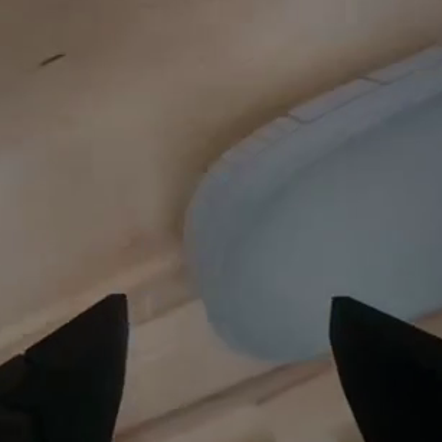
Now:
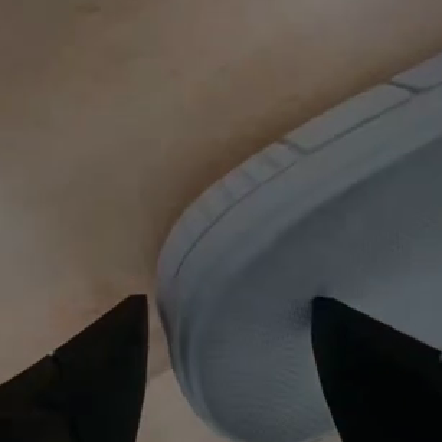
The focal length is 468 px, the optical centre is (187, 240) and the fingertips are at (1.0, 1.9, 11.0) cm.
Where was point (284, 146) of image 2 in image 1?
[288, 118]
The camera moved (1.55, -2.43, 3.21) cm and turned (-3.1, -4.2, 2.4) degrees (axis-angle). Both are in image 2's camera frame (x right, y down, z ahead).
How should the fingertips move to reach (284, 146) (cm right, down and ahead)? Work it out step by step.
Same point in image 1: (288, 118)
Lens distortion: small
With the camera's turn undone = (288, 118) rotated by (3.1, 4.2, -2.4) degrees = (321, 83)
Parallax in y = 83 - 146 = -63 px
Pixels from centre = 83 - 240 = -157 px
Depth = (focal length × move down - pixels from centre × move ahead) / parallax = (468 × (-2.43) - (-157) × 3.21) / (-63) = (-1137.24 - (-503.97)) / (-63) = -633.27 / (-63) = 10.1 cm
Right of the camera = (x - centre x) × depth / focal length = (284 - 187) × 10.1 / 468 = 2.1 cm
Down from the camera = (y - centre y) × depth / focal length = (146 - 240) × 10.1 / 468 = -2.0 cm
From the fingertips = (right, down, depth) - fingertips = (2.1, -2.0, 10.1) - (1.0, 1.9, 11.0) = (1.1, -3.9, -0.9) cm
Would closing now pinch that exact spot? no
